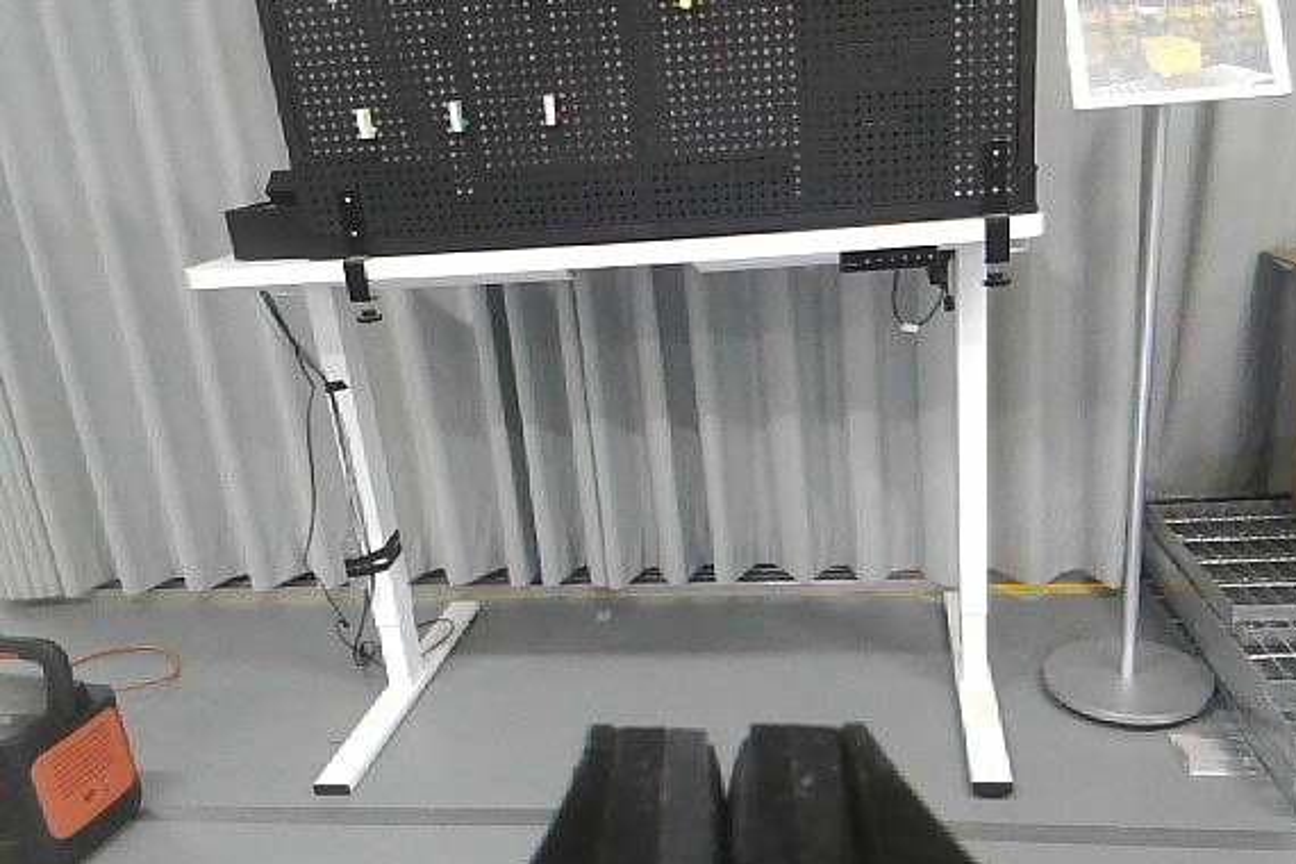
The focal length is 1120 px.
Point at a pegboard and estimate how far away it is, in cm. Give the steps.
Pixel: (483, 123)
Opposite edges: (285, 127), (1031, 127)
Apparent span = 1031 - 285 = 746 px
Real span: about 97.1 cm
Depth = focal length * real span / apparent span = 1120 * 97.1 / 746 = 145.8 cm
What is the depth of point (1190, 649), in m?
2.037
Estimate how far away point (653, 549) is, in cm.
246.5
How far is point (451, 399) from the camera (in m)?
2.398
